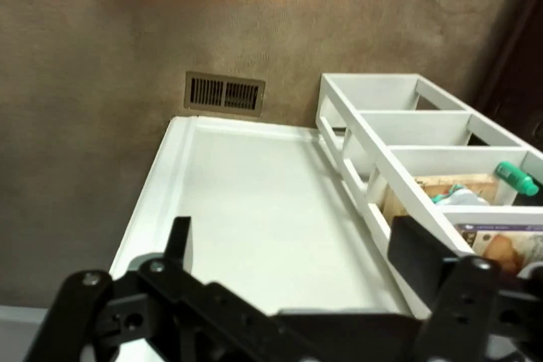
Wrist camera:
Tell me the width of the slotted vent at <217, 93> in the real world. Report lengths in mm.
Close to 129 mm.
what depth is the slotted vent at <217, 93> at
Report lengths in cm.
134.6 cm from the camera.
